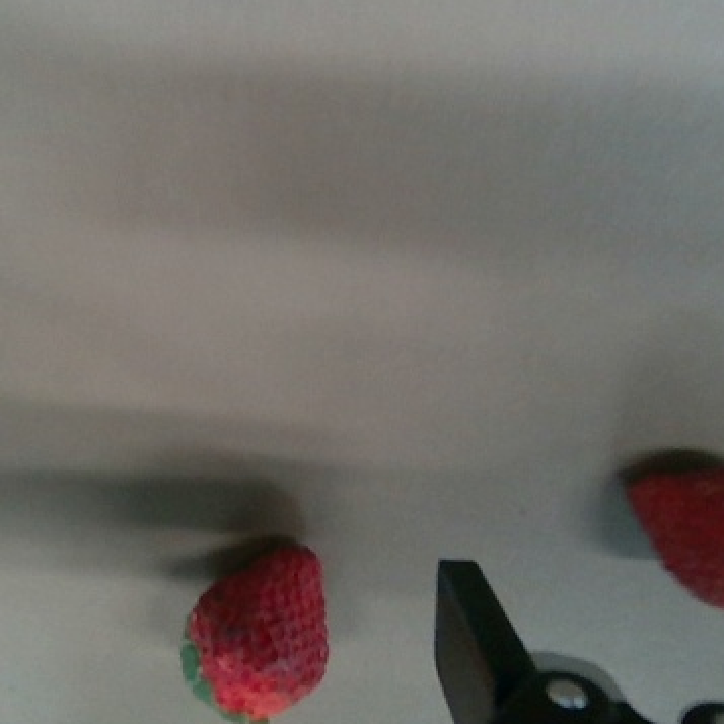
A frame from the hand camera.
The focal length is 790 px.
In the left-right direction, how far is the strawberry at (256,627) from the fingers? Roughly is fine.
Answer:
9 mm right.
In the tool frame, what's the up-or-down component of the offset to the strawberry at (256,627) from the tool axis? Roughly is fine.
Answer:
12 mm down.
